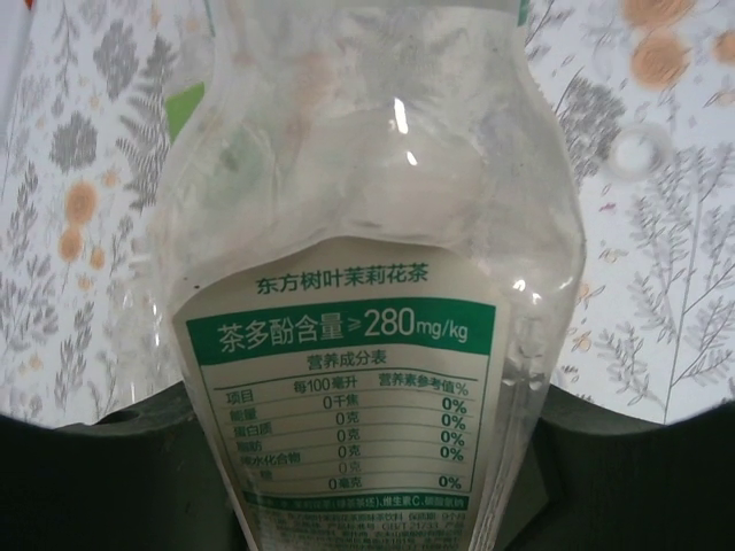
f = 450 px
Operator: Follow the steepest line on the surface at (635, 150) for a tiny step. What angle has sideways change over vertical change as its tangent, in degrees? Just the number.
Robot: 90
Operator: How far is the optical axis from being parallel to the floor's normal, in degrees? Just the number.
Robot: 19
